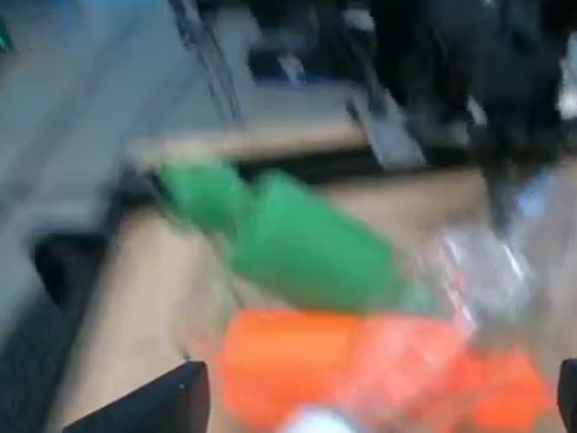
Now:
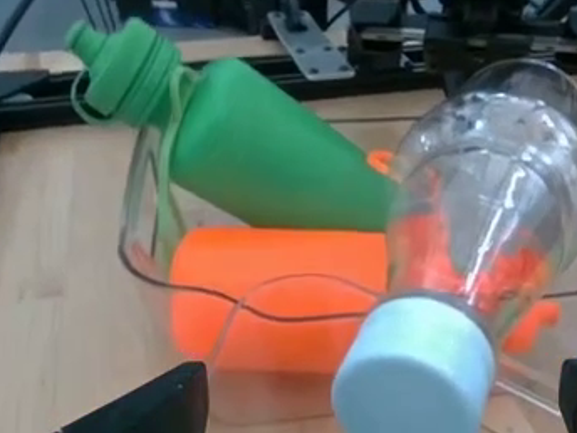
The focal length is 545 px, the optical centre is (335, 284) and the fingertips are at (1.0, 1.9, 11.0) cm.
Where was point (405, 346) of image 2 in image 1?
out of view
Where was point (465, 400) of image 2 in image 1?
out of view
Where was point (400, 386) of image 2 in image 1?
out of view
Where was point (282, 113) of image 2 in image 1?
[321, 228]
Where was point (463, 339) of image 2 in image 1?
out of view
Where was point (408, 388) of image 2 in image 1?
out of view
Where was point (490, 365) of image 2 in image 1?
out of view
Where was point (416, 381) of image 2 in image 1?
out of view
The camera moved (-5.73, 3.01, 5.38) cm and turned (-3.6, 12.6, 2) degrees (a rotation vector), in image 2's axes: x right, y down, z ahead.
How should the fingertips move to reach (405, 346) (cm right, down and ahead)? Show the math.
Same point in image 1: out of view, so can't triangulate
Depth ≈ 10.5 cm
Right of the camera = (x − centre x) × depth / focal length = (405 − 335) × 10.5 / 545 = 1.3 cm
Down from the camera = (y − centre y) × depth / focal length = (346 − 284) × 10.5 / 545 = 1.2 cm
Offset = (right, down, depth) − fingertips = (1.3, 1.2, 10.5) − (1.0, 1.9, 11.0) = (0.3, -0.7, -0.5) cm
Would the fingertips close on that exact spot? yes
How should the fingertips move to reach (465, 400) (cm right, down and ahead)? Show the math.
Same point in image 1: out of view, so can't triangulate
Depth ≈ 10.3 cm
Right of the camera = (x − centre x) × depth / focal length = (465 − 335) × 10.3 / 545 = 2.5 cm
Down from the camera = (y − centre y) × depth / focal length = (400 − 284) × 10.3 / 545 = 2.2 cm
Offset = (right, down, depth) − fingertips = (2.5, 2.2, 10.3) − (1.0, 1.9, 11.0) = (1.5, 0.3, -0.7) cm
Would the fingertips close on that exact spot? yes
